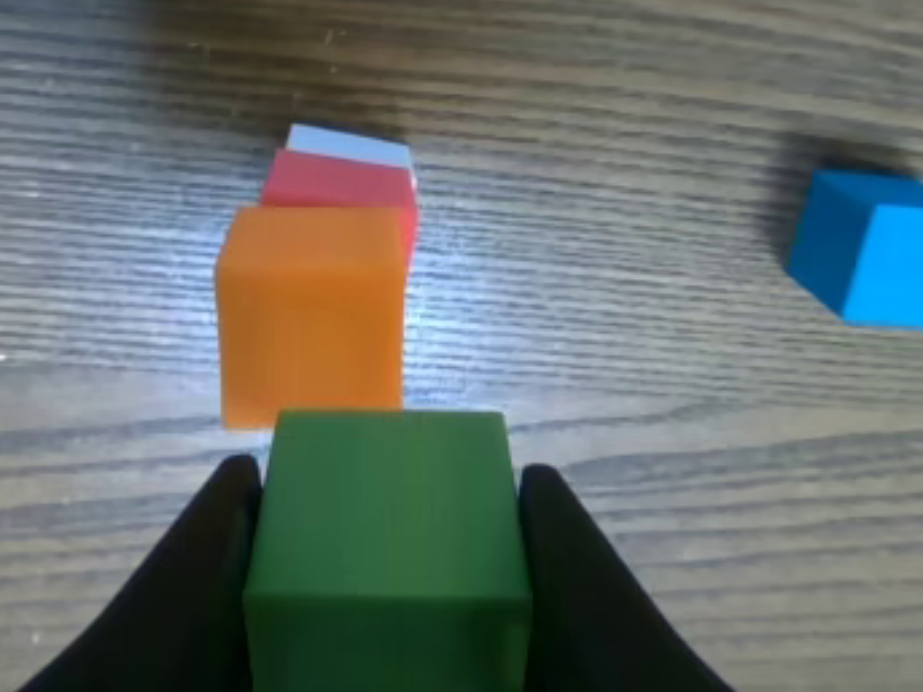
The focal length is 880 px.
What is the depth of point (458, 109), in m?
0.191
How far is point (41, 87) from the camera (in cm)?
18.7
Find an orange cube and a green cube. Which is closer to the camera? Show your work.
Orange cube: pixel (313, 259), depth ≈ 12.4 cm
Green cube: pixel (391, 585), depth ≈ 8.1 cm
Compare the depths: 8.1 < 12.4
Closer to the camera: green cube
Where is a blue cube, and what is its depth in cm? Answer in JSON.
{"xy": [886, 257], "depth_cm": 17.7}
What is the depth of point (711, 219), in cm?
20.1
